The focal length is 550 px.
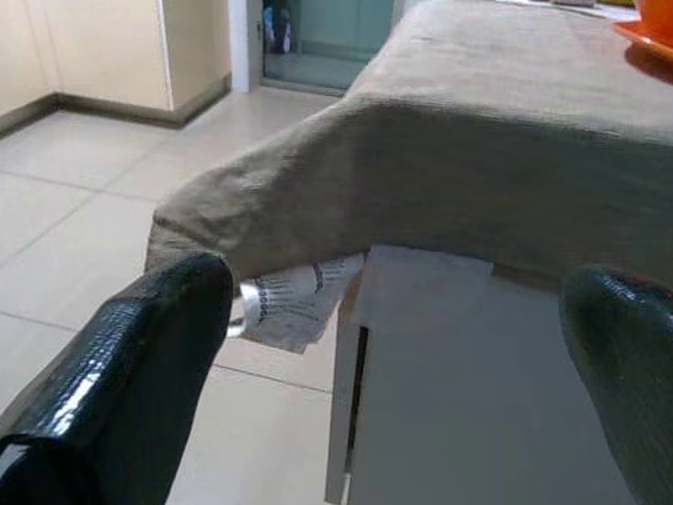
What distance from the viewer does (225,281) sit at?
0.334ft

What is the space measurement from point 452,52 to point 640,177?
0.468ft

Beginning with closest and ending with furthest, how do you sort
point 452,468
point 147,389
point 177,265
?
point 147,389
point 177,265
point 452,468

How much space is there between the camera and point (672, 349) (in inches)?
2.77

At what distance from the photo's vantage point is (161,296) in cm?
7.8

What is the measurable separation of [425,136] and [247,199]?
3.76 inches

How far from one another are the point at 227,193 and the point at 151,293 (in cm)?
20.7

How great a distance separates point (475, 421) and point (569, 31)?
0.310 metres

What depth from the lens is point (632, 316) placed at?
0.079 m

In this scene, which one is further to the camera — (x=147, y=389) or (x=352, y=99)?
(x=352, y=99)

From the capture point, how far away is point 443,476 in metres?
0.436

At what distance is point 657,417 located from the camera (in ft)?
0.239

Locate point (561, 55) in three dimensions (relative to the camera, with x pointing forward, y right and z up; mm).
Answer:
(346, 149, 130)

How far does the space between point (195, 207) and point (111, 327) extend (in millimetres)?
220

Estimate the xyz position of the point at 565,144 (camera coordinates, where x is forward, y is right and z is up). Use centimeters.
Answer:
(24.6, 10.7, 5.0)

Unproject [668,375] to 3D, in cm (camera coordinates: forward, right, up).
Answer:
(7.1, 4.4, -1.6)

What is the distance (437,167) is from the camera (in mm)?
268

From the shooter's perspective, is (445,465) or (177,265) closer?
(177,265)

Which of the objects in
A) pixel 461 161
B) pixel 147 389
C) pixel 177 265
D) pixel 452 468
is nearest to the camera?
pixel 147 389

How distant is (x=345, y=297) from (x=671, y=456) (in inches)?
10.80

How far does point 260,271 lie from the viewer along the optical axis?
28.5 centimetres

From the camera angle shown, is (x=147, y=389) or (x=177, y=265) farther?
(x=177, y=265)

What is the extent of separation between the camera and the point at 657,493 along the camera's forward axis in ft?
0.242
